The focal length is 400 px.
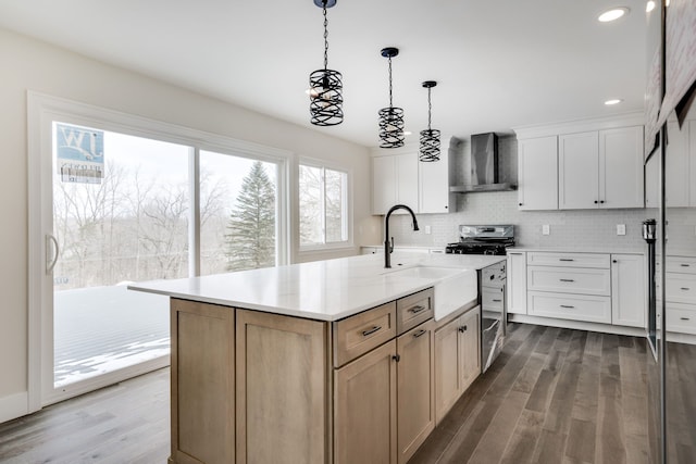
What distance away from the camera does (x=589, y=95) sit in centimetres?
376

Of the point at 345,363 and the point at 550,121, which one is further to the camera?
the point at 550,121

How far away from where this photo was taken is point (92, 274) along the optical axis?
2975 mm

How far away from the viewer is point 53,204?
2746mm

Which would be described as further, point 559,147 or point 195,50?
point 559,147

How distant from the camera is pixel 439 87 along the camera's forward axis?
140 inches

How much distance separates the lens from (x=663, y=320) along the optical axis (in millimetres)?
1015

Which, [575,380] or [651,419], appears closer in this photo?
[651,419]

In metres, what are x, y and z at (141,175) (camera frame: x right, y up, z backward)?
(-1.71, 0.47, -3.29)

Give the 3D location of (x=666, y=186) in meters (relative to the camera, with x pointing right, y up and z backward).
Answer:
(0.77, 0.11, -0.96)

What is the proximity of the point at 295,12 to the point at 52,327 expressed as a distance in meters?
2.61

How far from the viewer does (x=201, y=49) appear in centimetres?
275

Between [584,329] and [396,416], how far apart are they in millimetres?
3680

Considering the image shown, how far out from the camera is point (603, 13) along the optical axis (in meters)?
2.30

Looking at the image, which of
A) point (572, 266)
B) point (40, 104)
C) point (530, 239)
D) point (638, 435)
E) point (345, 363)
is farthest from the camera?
point (530, 239)

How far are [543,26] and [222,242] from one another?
3180 millimetres

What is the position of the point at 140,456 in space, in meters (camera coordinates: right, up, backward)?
(-1.07, -1.16, -2.05)

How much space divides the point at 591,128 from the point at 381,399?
4357 millimetres

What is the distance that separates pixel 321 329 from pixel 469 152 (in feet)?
16.1

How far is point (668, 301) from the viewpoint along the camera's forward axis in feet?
3.21

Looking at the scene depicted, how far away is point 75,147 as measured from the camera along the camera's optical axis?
2855mm

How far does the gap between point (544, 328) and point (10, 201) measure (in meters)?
5.02

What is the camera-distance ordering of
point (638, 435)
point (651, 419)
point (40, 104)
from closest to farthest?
point (651, 419) < point (638, 435) < point (40, 104)
